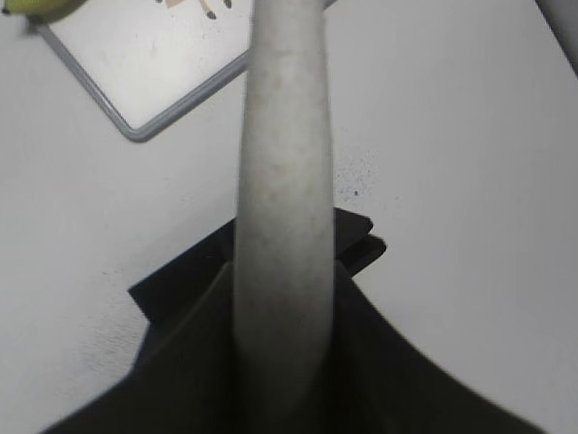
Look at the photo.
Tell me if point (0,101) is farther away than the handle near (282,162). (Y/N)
Y.
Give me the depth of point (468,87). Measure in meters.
0.374
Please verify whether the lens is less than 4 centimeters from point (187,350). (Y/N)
N.
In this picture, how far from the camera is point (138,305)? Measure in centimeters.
35.3
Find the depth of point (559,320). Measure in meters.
0.403
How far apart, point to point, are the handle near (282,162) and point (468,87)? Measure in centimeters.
33.3
